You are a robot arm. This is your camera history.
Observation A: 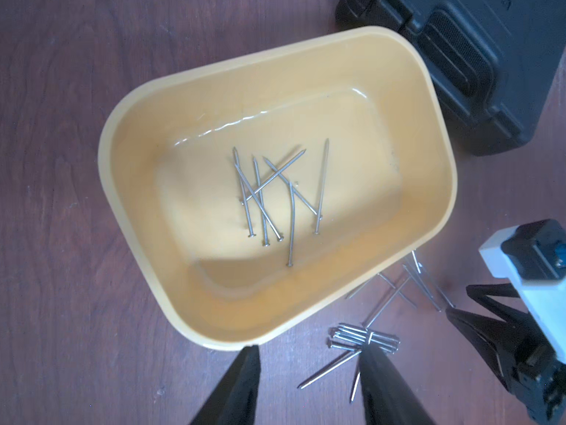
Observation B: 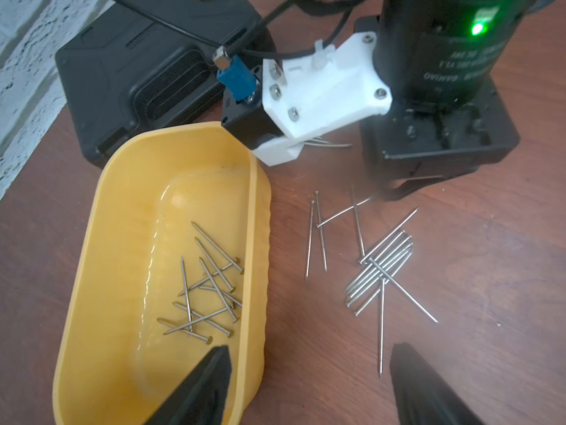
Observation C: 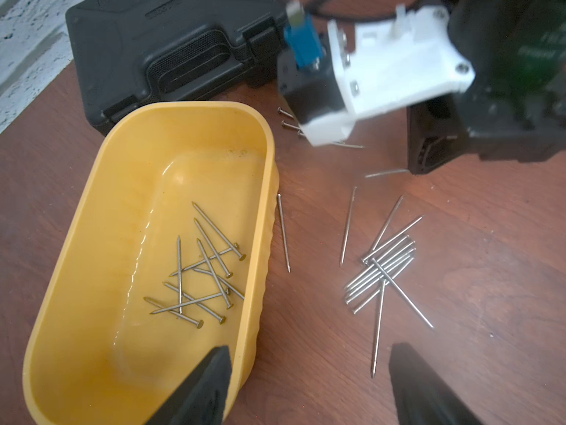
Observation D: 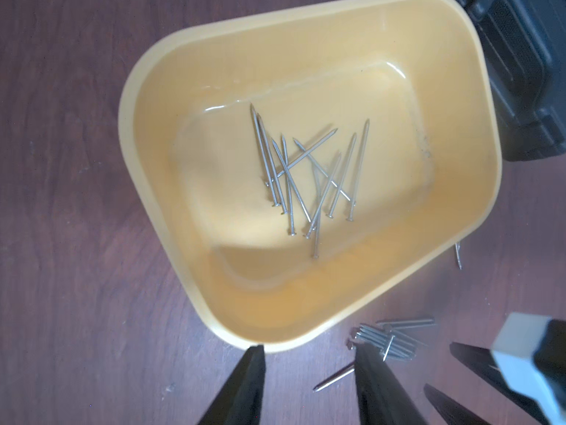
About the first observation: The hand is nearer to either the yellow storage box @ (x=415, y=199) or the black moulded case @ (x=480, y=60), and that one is the yellow storage box.
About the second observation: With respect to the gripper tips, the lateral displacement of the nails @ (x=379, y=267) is 2.4 inches right.
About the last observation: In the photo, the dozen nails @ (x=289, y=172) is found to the left of the gripper.
